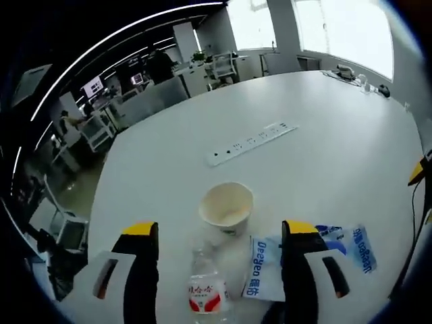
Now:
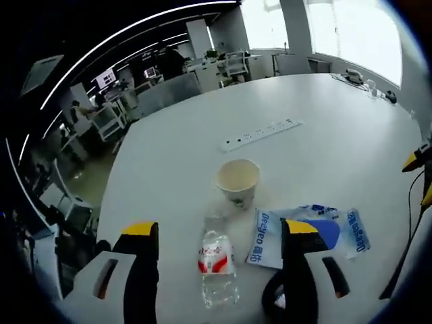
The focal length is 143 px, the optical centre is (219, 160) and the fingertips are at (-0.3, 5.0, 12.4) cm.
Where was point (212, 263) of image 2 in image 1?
[203, 303]
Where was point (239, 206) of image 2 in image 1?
[231, 235]
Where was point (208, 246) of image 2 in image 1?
[198, 285]
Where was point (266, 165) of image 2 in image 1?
[259, 182]
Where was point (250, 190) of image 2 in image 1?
[242, 221]
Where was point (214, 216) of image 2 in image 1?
[202, 249]
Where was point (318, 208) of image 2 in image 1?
[322, 228]
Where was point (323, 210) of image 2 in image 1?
[327, 230]
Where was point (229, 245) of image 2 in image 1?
[222, 282]
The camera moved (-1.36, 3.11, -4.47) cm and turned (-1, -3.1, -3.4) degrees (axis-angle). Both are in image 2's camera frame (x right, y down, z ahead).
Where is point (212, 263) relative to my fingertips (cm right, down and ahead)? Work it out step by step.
Match in image 1: (203, 303)
Lens distortion: too large to triangulate
Depth by eye ≈ 15.5 cm
Right of the camera ≈ -1.0 cm
Down from the camera ≈ 13.8 cm
Offset = (right, down, depth) - fingertips = (-1.0, 13.8, 15.5) - (-0.3, 5.0, 12.4) = (-0.7, 8.8, 3.1) cm
Between the fingers? no
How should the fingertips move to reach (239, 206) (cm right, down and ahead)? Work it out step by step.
Match in image 1: (231, 235)
Lens distortion: too large to triangulate
Depth by eye ≈ 25.0 cm
Right of the camera ≈ 3.5 cm
Down from the camera ≈ 8.5 cm
Offset = (right, down, depth) - fingertips = (3.5, 8.5, 25.0) - (-0.3, 5.0, 12.4) = (3.8, 3.5, 12.6) cm
Between the fingers? no
